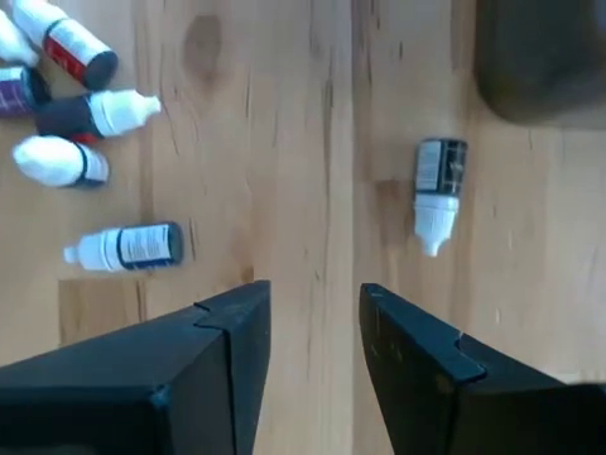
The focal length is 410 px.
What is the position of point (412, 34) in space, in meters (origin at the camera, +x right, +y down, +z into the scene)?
(0.048, -0.085, 0.183)

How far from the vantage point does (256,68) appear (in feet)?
0.587

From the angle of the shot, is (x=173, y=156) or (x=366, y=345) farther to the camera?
(x=173, y=156)

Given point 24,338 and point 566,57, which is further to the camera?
point 24,338

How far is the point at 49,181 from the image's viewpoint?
5.67 inches

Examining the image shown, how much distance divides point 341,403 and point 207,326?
0.449ft

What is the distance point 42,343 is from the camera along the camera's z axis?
177mm

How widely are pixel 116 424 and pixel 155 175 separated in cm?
15.6

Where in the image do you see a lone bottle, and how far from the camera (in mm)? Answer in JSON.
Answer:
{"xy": [437, 194], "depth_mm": 170}

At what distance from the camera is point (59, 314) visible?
177 mm

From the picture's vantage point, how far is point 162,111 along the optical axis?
0.580ft

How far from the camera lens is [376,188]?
7.27 inches

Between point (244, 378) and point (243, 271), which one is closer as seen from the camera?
point (244, 378)

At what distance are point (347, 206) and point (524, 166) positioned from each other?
3.21 inches

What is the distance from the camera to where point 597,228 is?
192 mm

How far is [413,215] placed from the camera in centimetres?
18.6

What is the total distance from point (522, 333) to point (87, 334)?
0.197 metres

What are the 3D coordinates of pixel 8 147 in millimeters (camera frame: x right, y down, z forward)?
(-130, -35, 173)
